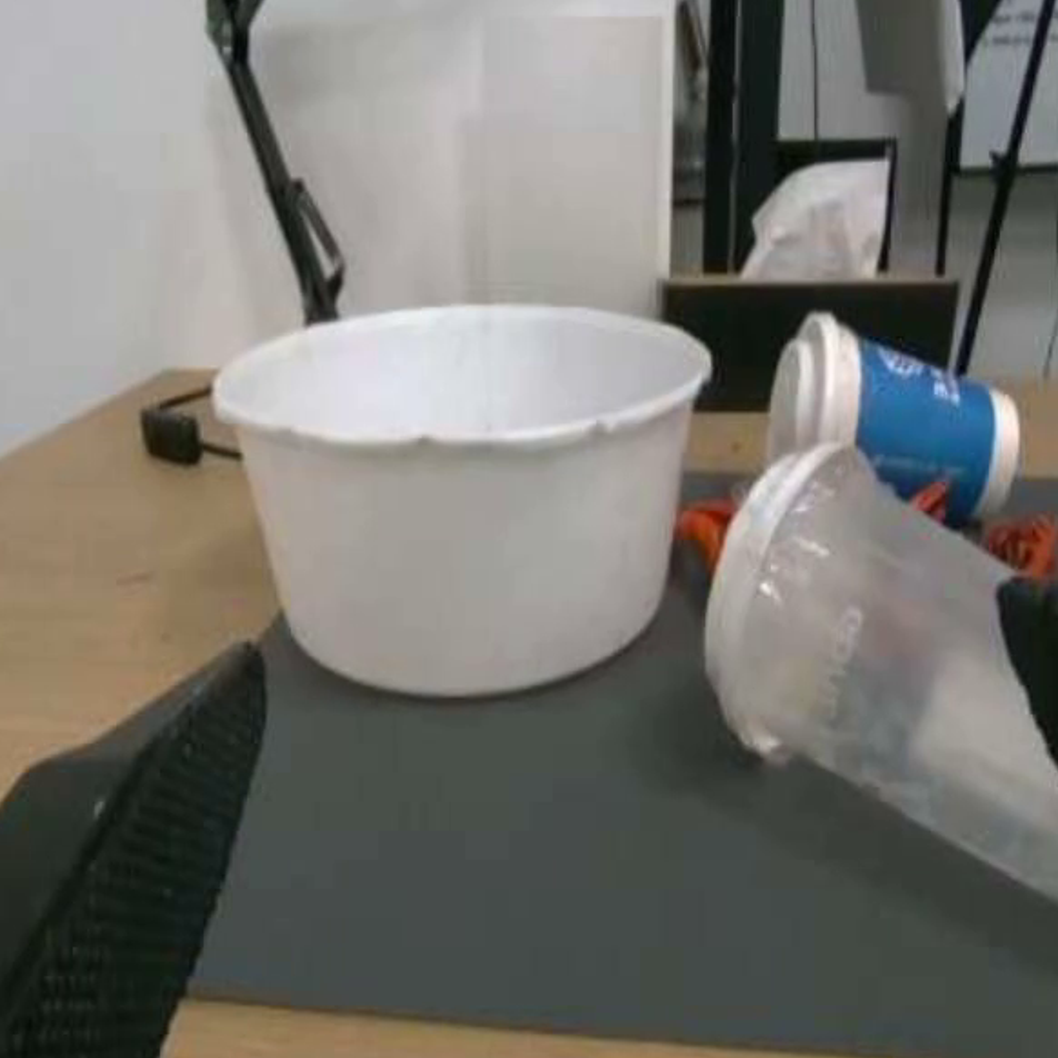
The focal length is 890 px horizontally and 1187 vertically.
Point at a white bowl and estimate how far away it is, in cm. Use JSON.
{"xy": [464, 482], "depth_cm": 32.3}
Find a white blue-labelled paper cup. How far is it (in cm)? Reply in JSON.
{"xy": [895, 419], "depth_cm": 46.8}
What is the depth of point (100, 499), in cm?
58.9
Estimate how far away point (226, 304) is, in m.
0.850
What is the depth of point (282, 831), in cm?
30.3
